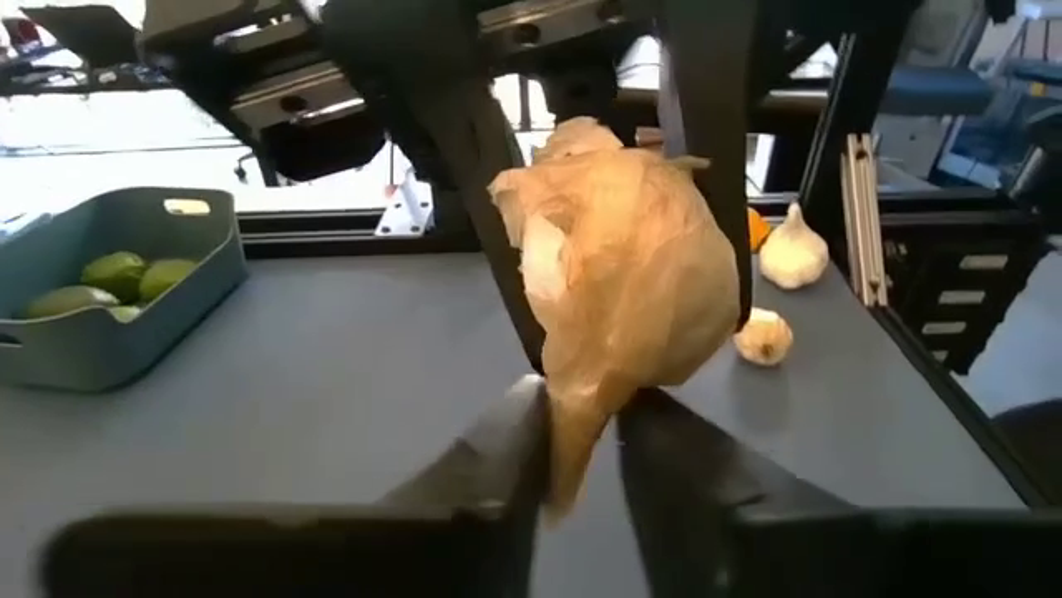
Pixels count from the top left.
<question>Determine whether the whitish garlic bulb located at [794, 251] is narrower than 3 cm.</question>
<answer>no</answer>
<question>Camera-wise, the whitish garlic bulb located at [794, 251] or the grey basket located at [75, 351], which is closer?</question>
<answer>the grey basket</answer>
